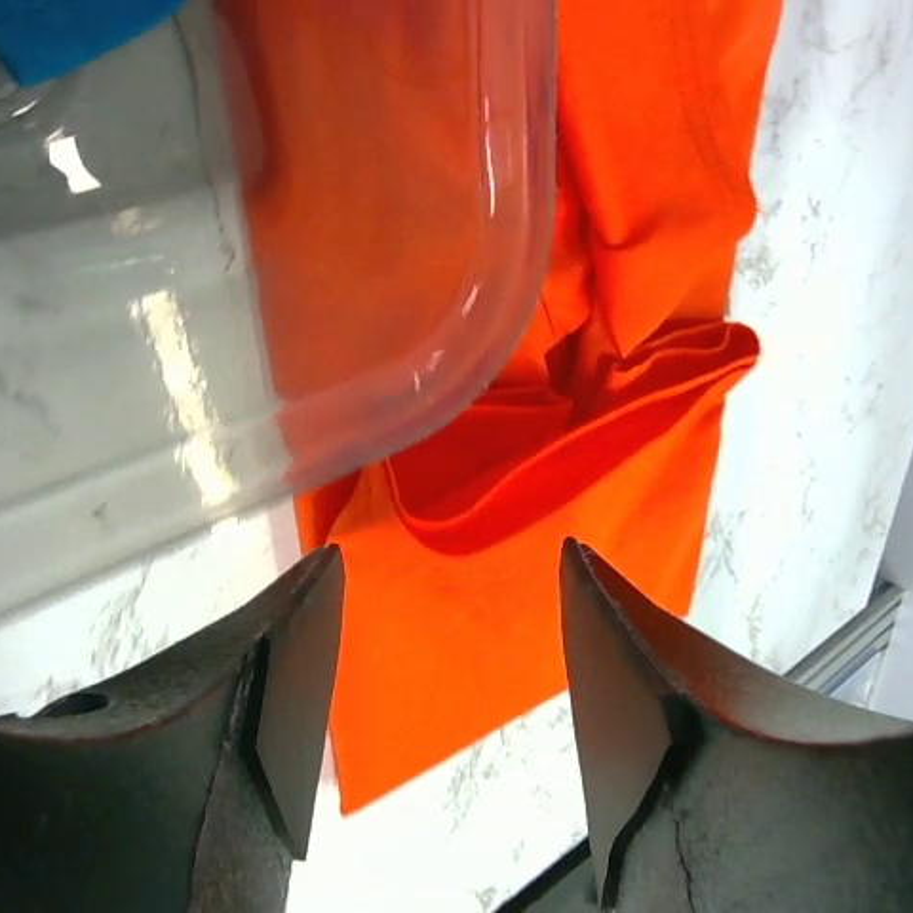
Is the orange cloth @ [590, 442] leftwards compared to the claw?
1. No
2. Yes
1.
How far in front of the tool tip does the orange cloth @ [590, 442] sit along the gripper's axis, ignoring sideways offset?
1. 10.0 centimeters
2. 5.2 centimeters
1.
